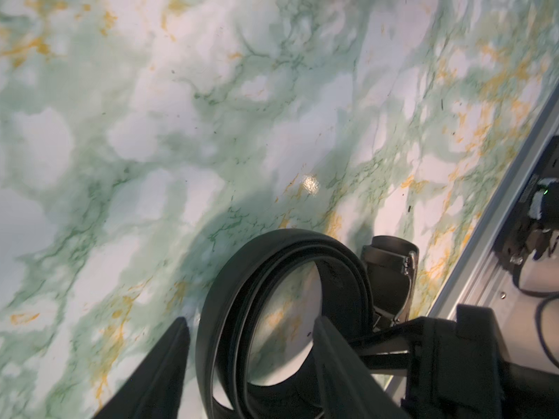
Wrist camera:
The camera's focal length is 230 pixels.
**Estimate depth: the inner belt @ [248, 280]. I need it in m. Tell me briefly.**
Roughly 0.137 m from the viewpoint.

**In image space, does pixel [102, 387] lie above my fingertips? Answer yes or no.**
No.

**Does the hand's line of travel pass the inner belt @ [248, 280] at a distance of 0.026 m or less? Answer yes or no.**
yes

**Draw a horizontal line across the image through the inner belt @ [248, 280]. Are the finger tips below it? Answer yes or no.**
Yes.

